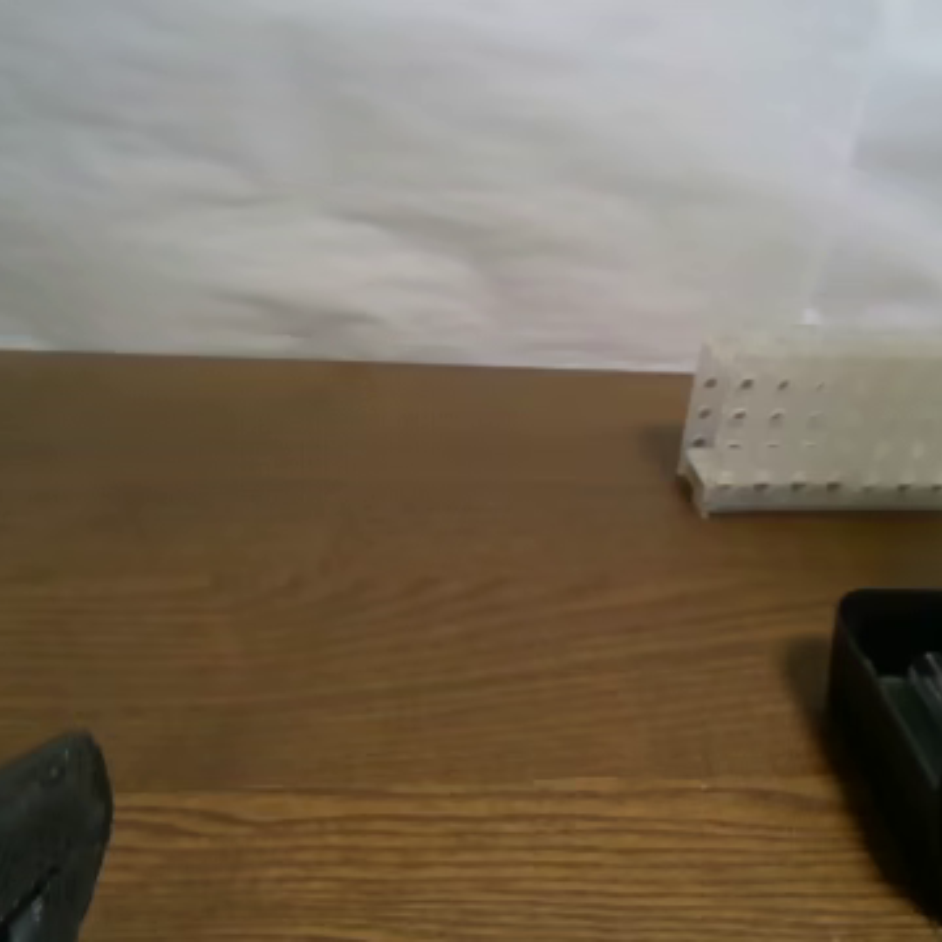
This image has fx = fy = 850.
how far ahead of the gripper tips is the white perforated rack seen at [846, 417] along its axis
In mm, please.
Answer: Around 360 mm
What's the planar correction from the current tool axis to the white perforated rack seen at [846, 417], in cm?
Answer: Right 16.9 cm / down 10.2 cm
